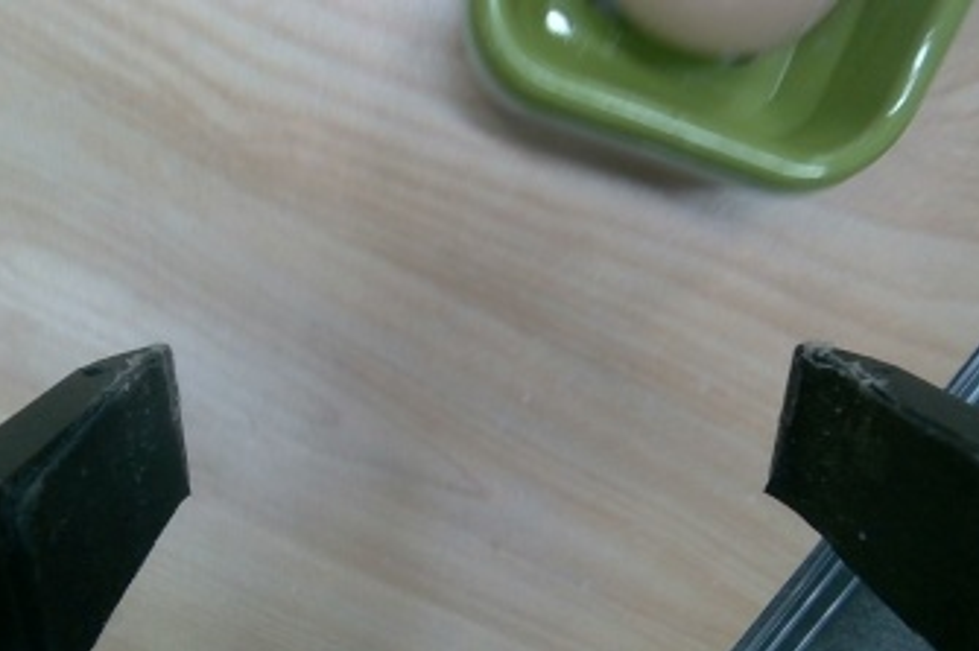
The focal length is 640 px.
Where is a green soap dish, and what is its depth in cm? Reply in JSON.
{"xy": [778, 121], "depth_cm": 14.4}
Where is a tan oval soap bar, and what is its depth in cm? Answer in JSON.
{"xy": [726, 30], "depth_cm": 12.3}
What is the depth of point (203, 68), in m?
0.154
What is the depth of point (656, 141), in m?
0.126
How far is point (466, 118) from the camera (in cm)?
15.5
